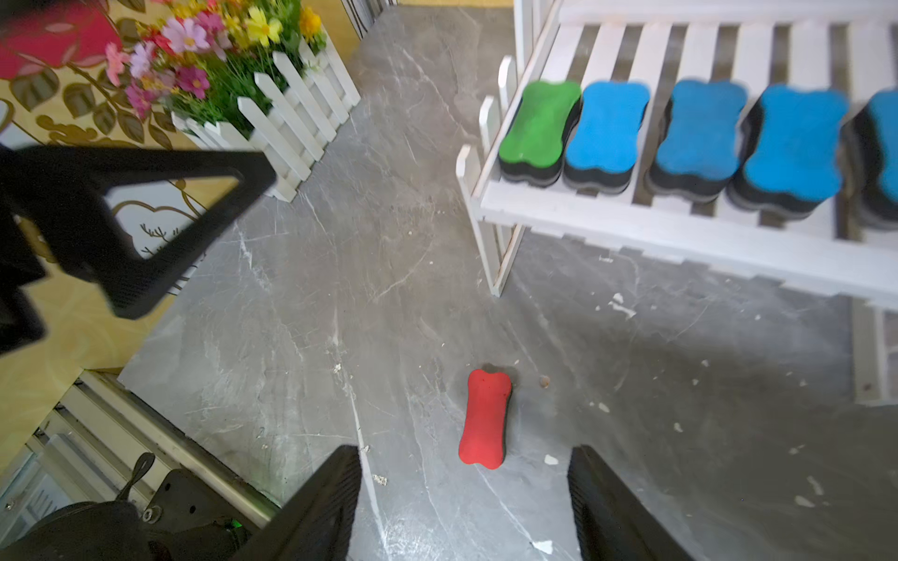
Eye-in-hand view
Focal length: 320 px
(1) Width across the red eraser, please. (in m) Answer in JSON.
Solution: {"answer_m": 0.03}
